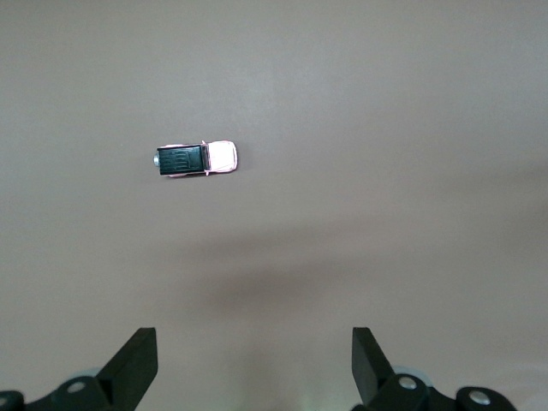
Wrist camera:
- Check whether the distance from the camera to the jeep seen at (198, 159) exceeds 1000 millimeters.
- no
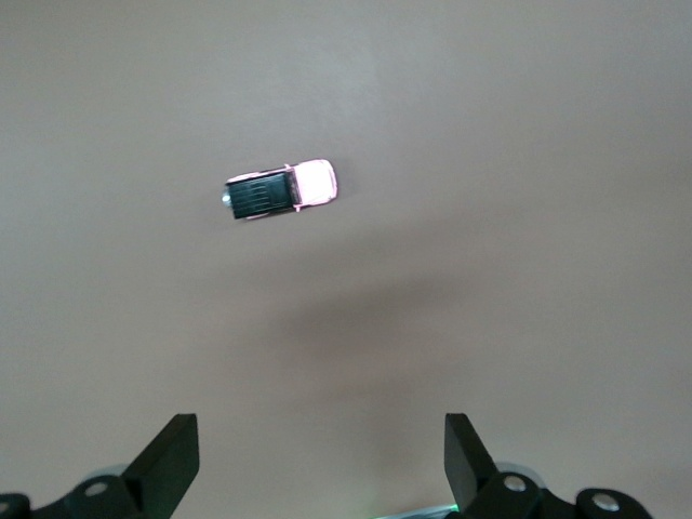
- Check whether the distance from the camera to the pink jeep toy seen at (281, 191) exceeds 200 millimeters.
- yes
